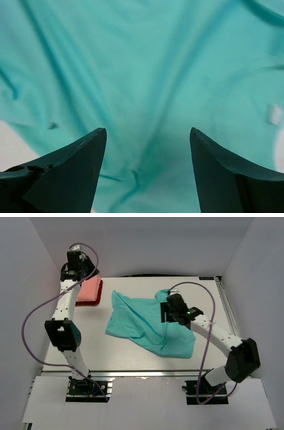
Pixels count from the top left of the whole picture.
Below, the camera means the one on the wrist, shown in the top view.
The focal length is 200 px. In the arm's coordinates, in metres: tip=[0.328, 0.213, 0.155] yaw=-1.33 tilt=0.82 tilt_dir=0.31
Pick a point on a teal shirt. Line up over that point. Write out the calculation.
Teal shirt: pixel (146, 62)
Where the gripper would land: (158, 115)
Gap right in the picture ≈ -0.018 m
Gap up in the picture ≈ 0.075 m
Picture right, in the arm's axes = (cos(yaw), sin(yaw)) = (cos(-1.33), sin(-1.33)) = (0.238, -0.971)
Picture up, in the arm's axes = (-sin(yaw), cos(yaw)) = (0.971, 0.238)
Move = gap right × picture right + gap up × picture up = -0.018 × (0.238, -0.971) + 0.075 × (0.971, 0.238) = (0.069, 0.035) m
Goal = tip + move = (0.328, 0.213) + (0.069, 0.035) = (0.397, 0.248) m
Length of the move = √(0.069² + 0.035²) = 0.077 m
Lined up to begin with (within 0.02 m)? 0.077 ≥ 0.02, so no
